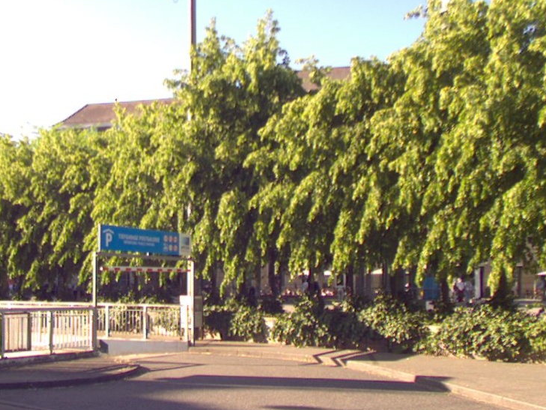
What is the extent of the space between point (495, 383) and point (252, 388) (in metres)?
3.70

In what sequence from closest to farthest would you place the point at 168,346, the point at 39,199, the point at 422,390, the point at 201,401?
the point at 201,401 → the point at 422,390 → the point at 168,346 → the point at 39,199

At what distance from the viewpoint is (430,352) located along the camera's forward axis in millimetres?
16360

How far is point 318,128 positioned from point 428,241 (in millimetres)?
3678

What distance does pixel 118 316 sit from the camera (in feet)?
78.5

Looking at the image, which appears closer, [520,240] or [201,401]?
[201,401]

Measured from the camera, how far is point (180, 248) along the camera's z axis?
1884 cm

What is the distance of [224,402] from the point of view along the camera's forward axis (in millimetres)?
10597

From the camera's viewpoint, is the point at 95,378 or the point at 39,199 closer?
the point at 95,378

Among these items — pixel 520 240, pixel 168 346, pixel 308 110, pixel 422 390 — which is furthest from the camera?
pixel 168 346

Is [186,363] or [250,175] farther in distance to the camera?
[250,175]

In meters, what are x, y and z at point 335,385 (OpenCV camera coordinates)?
(0.96, 2.81, 12.17)

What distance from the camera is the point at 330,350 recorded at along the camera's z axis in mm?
18050

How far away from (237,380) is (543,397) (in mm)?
4647

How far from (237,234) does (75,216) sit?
861 cm

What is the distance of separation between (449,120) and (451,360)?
4595 millimetres

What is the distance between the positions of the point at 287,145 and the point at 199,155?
7.82 feet

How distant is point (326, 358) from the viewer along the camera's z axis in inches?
634

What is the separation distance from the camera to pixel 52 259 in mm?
26340

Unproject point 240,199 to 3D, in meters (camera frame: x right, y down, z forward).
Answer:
(-0.87, -0.14, 19.39)

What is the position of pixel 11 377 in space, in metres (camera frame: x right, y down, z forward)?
(-4.42, 2.84, 12.05)

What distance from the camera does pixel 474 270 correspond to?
749 inches

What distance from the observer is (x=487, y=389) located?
11.5 m
